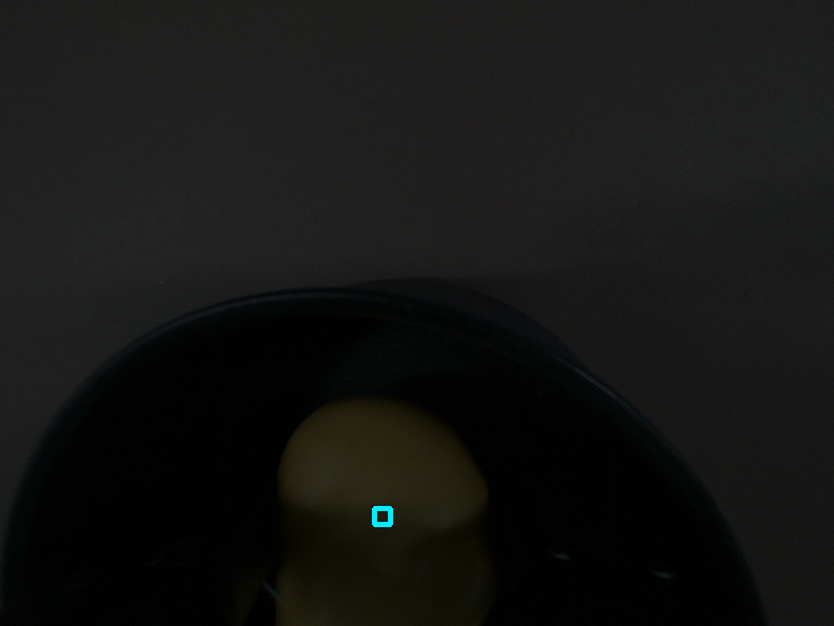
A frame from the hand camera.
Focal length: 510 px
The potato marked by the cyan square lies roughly 4.2 cm from the fingertips.
